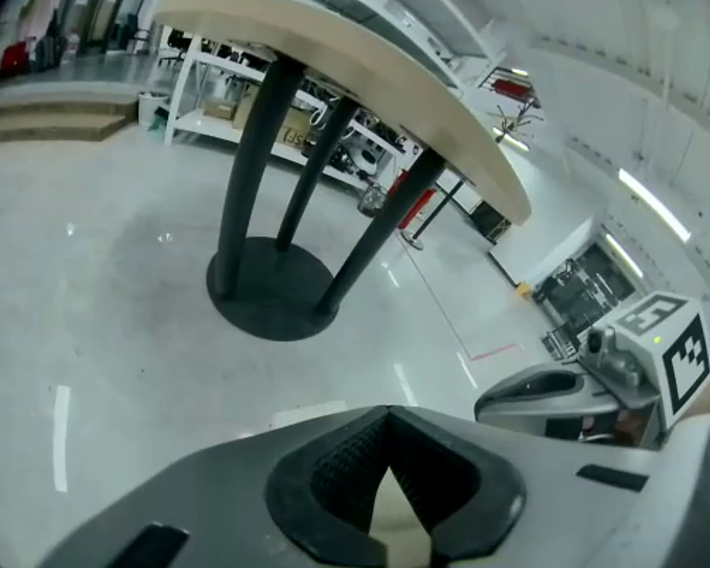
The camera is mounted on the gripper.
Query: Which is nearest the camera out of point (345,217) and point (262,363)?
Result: Point (262,363)
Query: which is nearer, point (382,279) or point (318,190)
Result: Point (382,279)
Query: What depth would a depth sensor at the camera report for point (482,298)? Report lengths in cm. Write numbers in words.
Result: Two hundred eighteen centimetres
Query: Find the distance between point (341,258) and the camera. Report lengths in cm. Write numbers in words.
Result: One hundred twenty-five centimetres
